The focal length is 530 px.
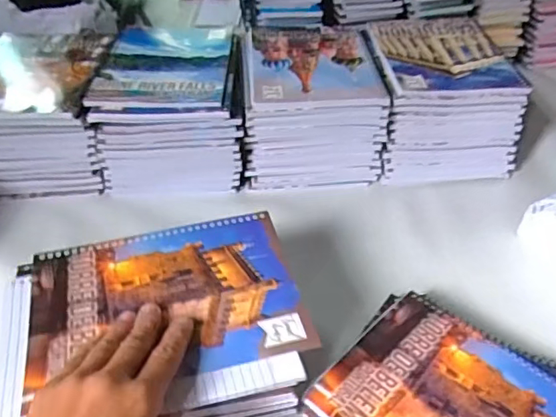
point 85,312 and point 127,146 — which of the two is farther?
point 127,146

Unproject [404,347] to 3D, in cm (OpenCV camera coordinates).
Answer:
(10.3, 11.3, 43.3)

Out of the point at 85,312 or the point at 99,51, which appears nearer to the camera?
the point at 85,312

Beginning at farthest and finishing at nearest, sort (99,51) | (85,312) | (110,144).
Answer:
(99,51)
(110,144)
(85,312)

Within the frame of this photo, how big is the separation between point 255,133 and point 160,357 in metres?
0.31

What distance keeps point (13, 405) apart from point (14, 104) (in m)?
0.35

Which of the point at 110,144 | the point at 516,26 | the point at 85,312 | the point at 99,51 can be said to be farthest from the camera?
the point at 516,26

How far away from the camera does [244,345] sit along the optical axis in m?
0.37

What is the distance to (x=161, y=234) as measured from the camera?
45.3 cm

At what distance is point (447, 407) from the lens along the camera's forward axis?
393mm

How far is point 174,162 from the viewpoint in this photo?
1.936 feet

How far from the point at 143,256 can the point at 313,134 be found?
0.814 feet

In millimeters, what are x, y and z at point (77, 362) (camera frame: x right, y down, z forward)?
(-124, 95, 329)

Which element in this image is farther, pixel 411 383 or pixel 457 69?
pixel 457 69

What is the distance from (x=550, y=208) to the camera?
519mm

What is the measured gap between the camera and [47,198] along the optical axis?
622 mm

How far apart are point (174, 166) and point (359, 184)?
22.0 cm

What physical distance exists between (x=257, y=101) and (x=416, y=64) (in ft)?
0.66

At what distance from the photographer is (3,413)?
0.33 m

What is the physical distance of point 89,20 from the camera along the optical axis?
0.80m

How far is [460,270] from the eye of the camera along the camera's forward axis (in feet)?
1.76

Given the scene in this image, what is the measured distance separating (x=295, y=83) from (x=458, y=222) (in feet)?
0.78

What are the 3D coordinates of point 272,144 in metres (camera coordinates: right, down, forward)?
(-0.006, -0.072, 0.597)
